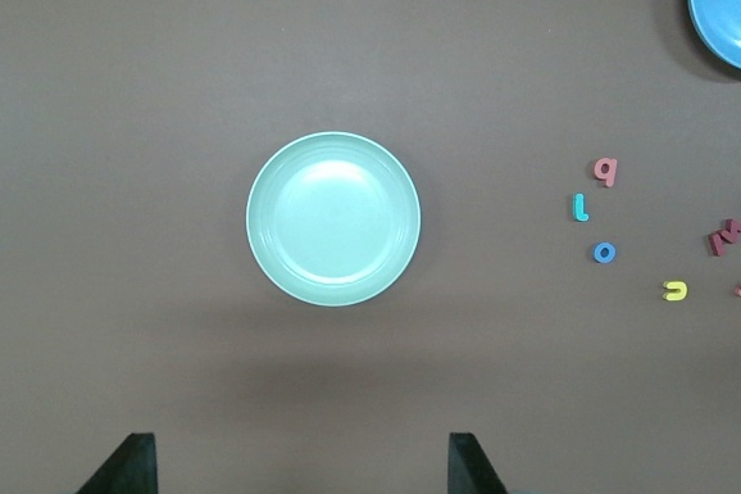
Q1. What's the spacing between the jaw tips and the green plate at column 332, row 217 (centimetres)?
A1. 42.8

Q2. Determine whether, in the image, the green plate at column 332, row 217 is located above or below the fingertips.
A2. above

